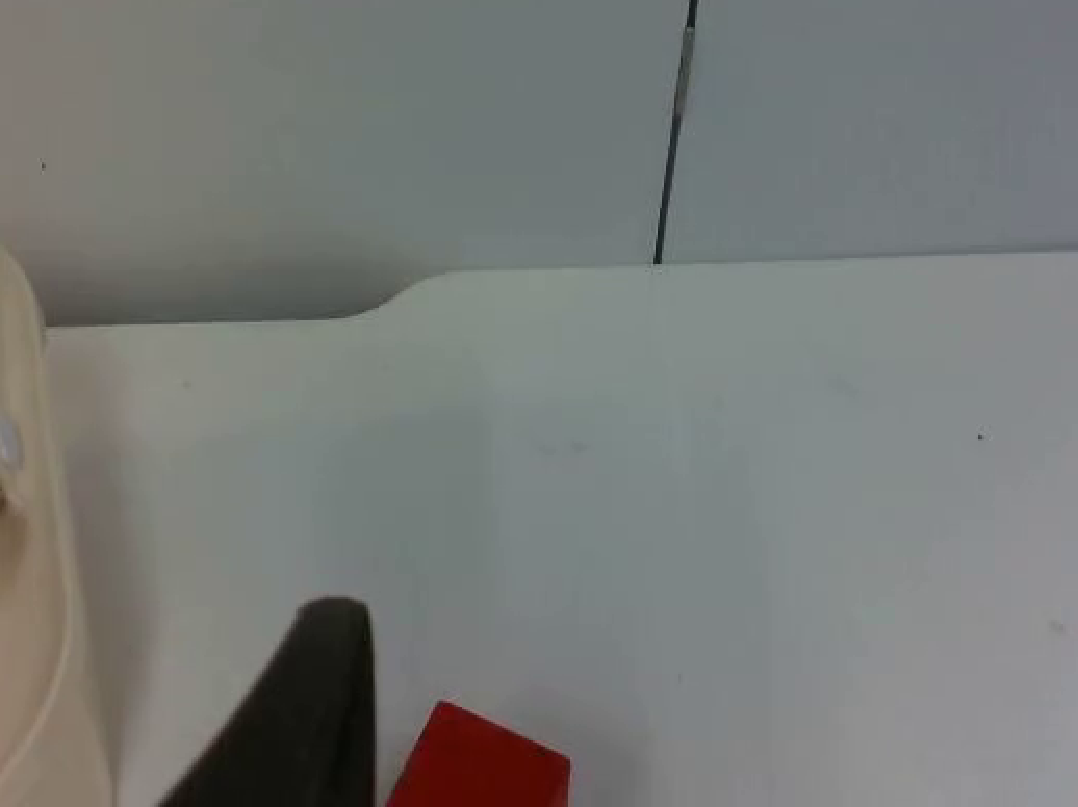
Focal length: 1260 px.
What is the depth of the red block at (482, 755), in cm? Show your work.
Physical size ≈ 4.9 cm
Endpoints: (413, 755), (558, 755)
Size in pixels = 558 − 413 = 145 px
Distance = focal length × physical size / size in pixels = 1260 × 4.9 / 145 = 42.6 cm
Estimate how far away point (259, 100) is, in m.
0.56
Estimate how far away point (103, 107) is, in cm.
55.9
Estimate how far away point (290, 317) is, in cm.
66.9
